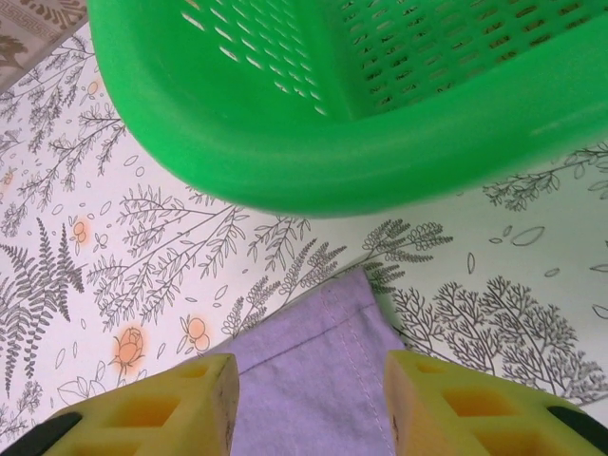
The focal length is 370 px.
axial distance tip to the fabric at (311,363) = 4 cm
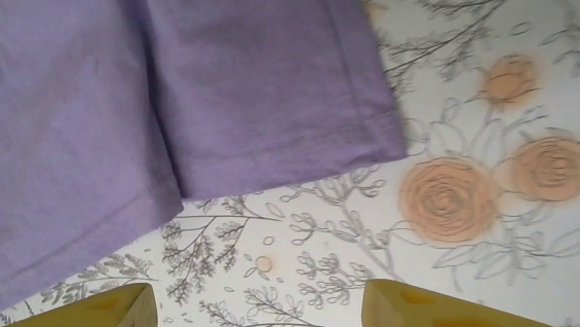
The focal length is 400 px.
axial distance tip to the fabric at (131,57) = 17 cm
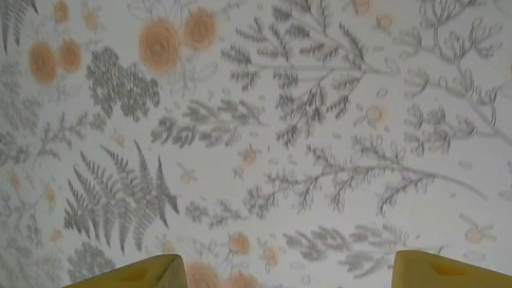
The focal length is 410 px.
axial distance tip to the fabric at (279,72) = 19 cm
